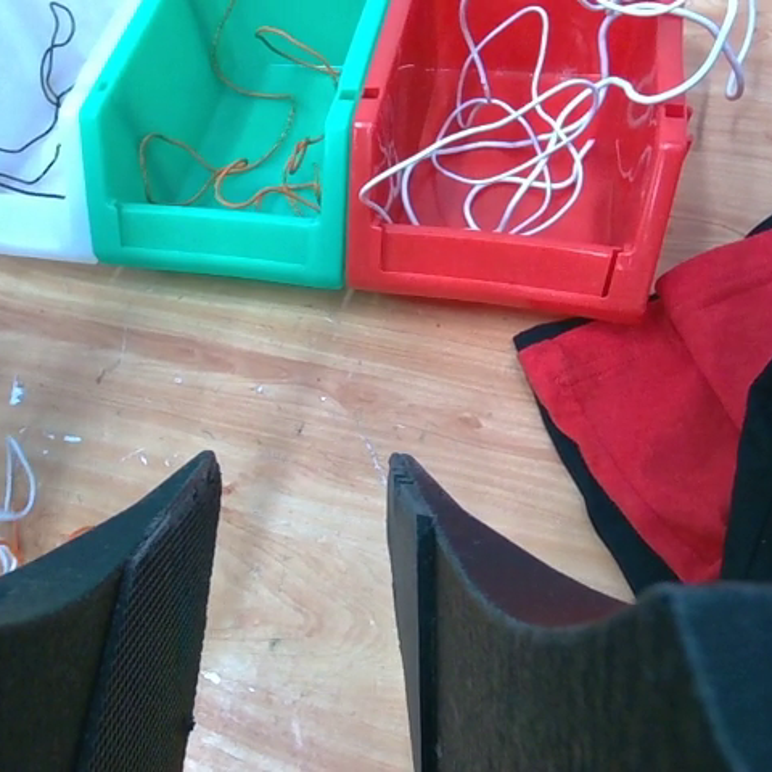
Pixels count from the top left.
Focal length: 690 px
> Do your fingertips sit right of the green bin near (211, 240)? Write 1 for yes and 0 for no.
1
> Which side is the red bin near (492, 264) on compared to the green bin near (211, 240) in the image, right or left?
right
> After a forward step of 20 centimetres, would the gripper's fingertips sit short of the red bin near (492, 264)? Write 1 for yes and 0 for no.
0
